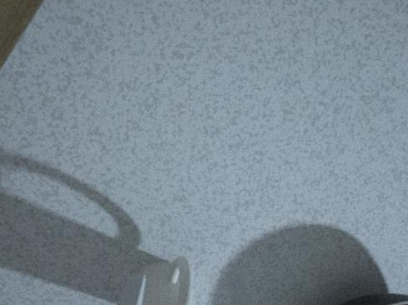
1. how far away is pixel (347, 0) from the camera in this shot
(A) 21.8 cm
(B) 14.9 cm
A
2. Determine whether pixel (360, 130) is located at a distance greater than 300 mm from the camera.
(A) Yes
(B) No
B
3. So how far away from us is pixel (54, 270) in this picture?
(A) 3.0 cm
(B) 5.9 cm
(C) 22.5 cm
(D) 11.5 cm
C
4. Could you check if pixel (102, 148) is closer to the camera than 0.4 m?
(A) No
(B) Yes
B
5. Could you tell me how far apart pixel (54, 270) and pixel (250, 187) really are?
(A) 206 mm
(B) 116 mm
A
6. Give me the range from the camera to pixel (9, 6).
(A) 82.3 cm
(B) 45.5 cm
A
